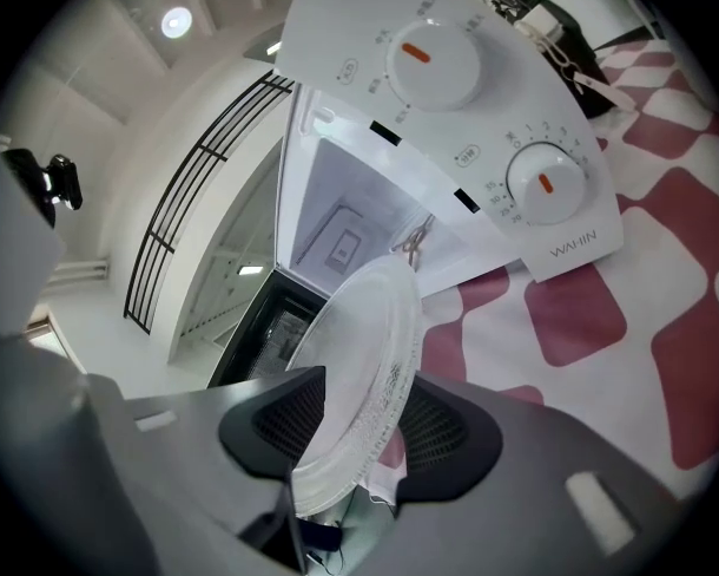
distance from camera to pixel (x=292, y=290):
36 centimetres
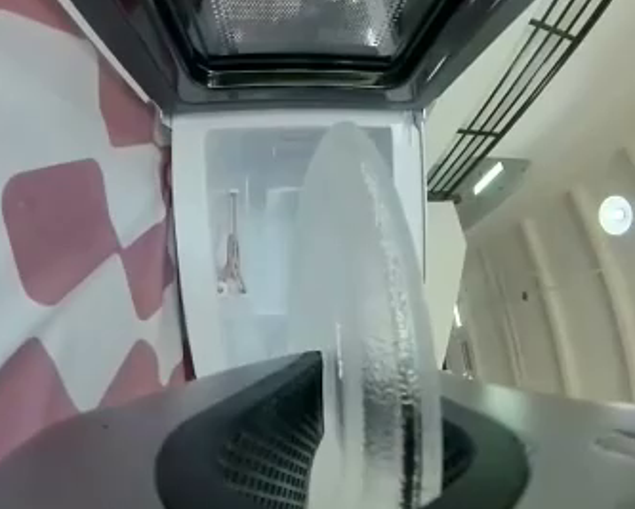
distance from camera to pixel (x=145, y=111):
20 centimetres
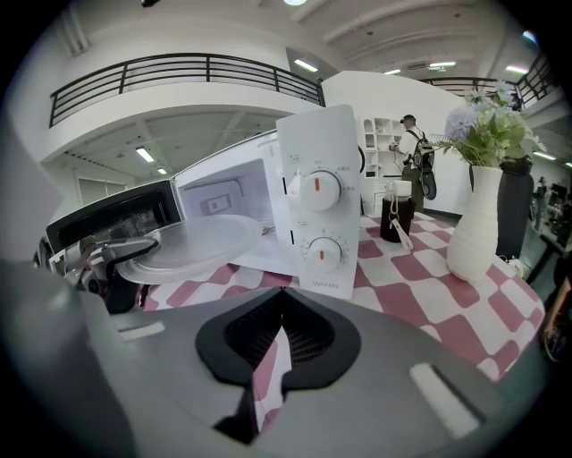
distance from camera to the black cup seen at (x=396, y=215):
28 centimetres
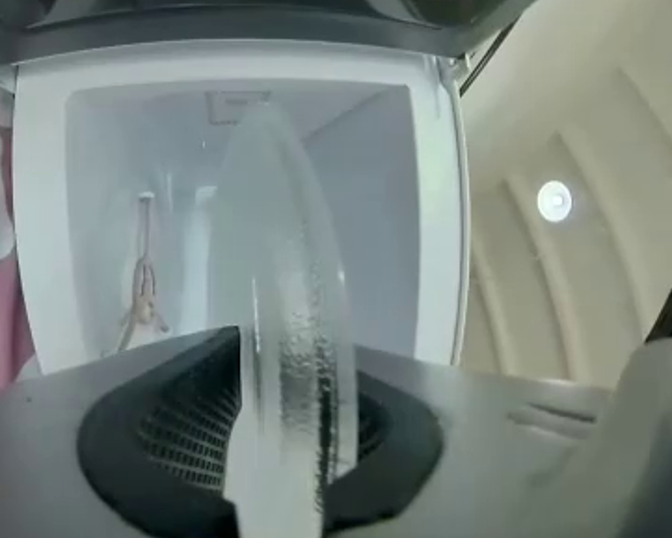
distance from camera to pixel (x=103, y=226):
13 centimetres
